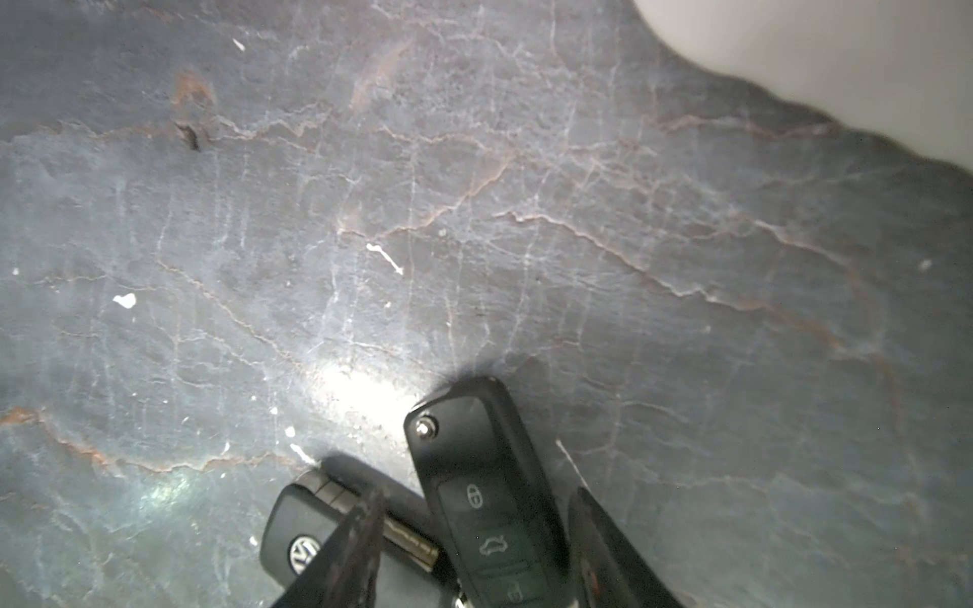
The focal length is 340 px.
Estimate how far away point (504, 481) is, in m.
0.091
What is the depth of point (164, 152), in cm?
13.1
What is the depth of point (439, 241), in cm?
10.9
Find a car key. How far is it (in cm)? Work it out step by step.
Location: (478, 465)
Edges: (434, 519), (547, 482)
Size in pixels = √((547 - 434)² + (519 - 482)²) = 119 px
Physical size ≈ 3.4 cm
Distance from the camera = focal length · physical size / size in pixels = 340 · 3.4 / 119 = 9.7 cm
